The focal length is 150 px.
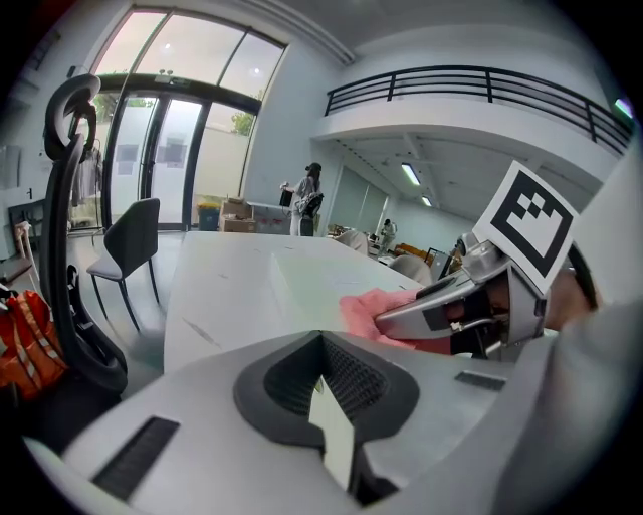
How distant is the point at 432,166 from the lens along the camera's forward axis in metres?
2.731

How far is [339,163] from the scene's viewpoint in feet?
11.984

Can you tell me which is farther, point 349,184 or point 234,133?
point 349,184

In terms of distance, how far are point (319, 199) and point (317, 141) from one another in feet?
6.626

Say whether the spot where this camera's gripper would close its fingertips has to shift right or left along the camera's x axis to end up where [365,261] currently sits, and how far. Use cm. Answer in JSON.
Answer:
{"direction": "right", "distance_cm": 18.6}

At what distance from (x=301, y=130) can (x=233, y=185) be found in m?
1.848

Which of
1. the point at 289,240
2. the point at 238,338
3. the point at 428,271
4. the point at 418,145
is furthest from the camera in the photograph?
the point at 418,145

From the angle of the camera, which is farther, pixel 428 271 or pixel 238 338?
pixel 428 271

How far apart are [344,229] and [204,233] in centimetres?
470.3

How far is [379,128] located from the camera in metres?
1.852

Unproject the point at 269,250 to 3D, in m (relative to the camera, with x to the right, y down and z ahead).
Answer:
(-0.163, -0.023, 0.477)

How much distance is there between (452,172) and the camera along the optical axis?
8.314 ft

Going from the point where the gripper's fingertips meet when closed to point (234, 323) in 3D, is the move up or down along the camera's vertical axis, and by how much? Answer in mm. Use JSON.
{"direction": "down", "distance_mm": 39}

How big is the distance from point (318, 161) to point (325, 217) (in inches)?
58.66

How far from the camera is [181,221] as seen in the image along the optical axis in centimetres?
219.9

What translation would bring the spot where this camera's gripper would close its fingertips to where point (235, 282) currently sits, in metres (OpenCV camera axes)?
(-0.175, -0.006, 0.167)

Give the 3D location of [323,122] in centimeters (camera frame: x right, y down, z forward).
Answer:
(5.8, -284.1, 255.6)

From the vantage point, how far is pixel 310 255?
0.530 metres

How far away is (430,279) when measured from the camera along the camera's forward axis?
0.921 metres

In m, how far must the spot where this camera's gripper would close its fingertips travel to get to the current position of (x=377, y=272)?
0.480

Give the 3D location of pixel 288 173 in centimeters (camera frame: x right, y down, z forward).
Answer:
(-66.9, -180.6, 297.0)

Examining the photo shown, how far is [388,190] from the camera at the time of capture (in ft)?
17.882

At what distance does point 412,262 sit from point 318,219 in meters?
3.275

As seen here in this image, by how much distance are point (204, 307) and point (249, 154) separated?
10.399 feet

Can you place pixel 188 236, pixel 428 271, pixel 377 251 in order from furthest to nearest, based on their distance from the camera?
pixel 377 251 > pixel 428 271 > pixel 188 236

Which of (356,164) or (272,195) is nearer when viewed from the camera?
(272,195)

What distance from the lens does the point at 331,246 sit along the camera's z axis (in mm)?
719
